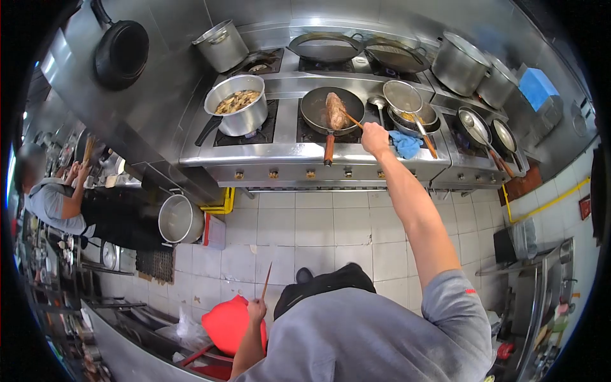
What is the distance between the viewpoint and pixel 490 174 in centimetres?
91.4

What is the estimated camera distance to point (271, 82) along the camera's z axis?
1.011 meters

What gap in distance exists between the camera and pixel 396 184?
0.389m

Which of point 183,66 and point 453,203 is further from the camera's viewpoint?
point 453,203

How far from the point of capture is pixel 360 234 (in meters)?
1.449

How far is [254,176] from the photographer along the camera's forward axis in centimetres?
128.4

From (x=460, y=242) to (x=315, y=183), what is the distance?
4.710 ft

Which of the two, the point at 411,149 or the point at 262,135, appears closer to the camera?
the point at 411,149

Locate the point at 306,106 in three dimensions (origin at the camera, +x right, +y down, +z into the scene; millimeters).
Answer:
(-8, -378, 803)

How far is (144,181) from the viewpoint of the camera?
3.574 ft

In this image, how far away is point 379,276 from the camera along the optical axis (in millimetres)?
1272

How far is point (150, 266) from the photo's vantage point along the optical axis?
4.105ft

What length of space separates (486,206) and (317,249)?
180.5cm

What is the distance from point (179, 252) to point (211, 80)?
4.388 feet

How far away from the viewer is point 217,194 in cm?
125.0

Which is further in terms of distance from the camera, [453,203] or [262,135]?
[453,203]

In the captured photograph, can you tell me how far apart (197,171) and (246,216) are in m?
0.589

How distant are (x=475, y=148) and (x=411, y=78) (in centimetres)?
56.3

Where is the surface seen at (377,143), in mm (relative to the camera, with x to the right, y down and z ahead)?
(180, -128, 475)

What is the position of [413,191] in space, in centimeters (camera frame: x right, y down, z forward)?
(21.2, -0.2, 35.5)

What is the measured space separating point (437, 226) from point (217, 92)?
92.8 centimetres
